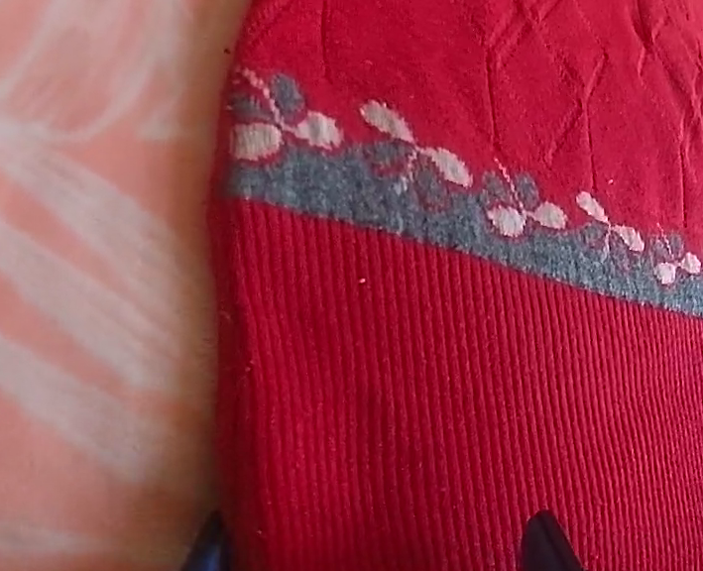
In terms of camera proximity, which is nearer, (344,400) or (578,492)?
(344,400)

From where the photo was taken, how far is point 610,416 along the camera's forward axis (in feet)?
0.522

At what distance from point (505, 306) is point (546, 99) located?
0.260 feet

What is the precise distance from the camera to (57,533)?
9.0cm

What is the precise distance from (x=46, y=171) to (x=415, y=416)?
0.302 ft

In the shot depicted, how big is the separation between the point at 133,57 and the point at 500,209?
10.0 cm

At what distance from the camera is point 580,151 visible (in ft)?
0.613

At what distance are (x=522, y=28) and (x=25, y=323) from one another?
0.174m

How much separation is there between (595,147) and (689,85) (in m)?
0.104

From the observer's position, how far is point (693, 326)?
194 millimetres

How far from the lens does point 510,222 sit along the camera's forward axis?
0.160 m

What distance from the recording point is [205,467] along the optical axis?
10.7 cm

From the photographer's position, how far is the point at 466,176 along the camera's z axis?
0.157m

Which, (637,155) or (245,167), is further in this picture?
(637,155)

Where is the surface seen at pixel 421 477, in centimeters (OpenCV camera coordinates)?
(1.5, 4.0, 12.3)

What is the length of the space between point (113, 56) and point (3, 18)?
2.9 centimetres

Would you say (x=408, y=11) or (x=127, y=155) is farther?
(x=408, y=11)

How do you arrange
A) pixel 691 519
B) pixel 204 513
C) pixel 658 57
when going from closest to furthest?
pixel 204 513 → pixel 691 519 → pixel 658 57

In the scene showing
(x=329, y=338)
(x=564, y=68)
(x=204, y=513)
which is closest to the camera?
(x=204, y=513)

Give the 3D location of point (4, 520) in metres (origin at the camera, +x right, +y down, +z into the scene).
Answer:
(-0.060, 0.038, 0.086)

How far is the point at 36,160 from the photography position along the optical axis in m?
0.108

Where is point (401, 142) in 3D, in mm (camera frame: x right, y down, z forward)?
(12, -36, 149)

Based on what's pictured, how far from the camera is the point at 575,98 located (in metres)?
0.193
